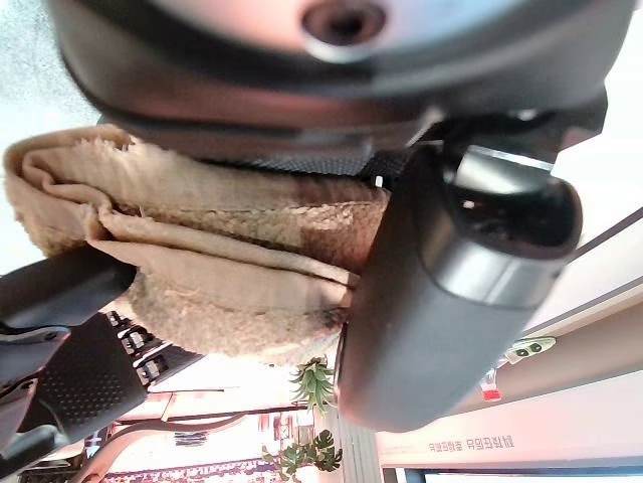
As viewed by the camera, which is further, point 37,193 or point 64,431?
point 64,431

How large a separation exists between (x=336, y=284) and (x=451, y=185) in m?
0.042

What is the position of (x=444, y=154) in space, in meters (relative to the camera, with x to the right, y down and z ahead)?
(0.019, -0.018, 0.055)

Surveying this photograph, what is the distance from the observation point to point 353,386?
8.7cm

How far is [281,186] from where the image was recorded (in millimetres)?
76

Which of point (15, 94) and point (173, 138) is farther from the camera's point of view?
point (15, 94)

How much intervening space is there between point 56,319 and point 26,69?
0.748 metres

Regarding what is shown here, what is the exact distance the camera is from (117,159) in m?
0.081

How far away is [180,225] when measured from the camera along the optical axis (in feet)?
0.262

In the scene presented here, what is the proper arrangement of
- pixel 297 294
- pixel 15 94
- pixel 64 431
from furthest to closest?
pixel 15 94 > pixel 64 431 > pixel 297 294

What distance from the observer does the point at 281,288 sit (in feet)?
0.266

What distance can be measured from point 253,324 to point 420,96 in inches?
2.62

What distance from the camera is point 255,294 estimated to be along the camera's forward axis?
0.080 metres

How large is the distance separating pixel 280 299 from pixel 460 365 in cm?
4.6

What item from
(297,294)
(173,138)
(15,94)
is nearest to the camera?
(173,138)

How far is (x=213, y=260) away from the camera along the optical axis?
0.258 feet

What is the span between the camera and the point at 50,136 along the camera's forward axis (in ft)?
0.315

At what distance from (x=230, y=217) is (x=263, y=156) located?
0.020m

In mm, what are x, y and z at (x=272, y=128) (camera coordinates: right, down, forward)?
(-12, -23, 55)

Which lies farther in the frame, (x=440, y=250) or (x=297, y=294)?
(x=297, y=294)

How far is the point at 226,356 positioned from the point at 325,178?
5.6cm

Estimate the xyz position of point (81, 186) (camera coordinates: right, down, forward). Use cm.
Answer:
(-7.5, -2.1, 8.9)

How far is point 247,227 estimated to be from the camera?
79 mm
